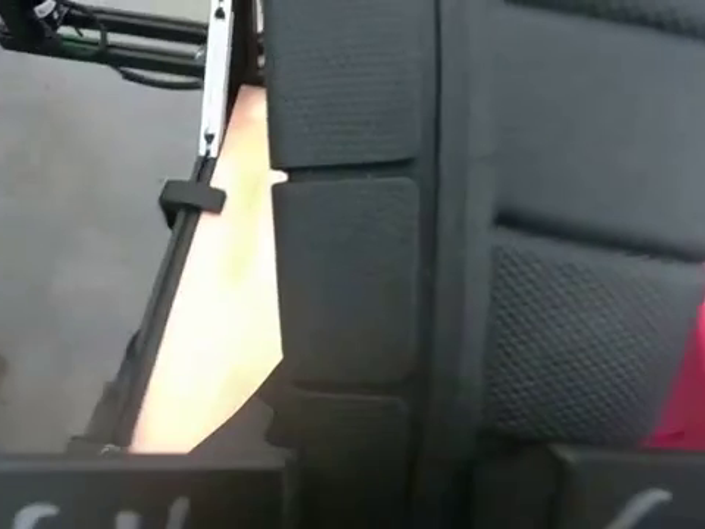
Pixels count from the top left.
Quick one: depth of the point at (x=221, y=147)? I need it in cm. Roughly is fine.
48 centimetres

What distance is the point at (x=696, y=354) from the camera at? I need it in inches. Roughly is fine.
9 inches

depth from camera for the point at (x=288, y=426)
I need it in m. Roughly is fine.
0.06 metres

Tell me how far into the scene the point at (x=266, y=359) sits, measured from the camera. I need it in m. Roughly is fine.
0.38 metres

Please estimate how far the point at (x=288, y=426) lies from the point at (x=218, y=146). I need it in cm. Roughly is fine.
45 centimetres

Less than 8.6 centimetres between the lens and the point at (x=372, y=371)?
yes

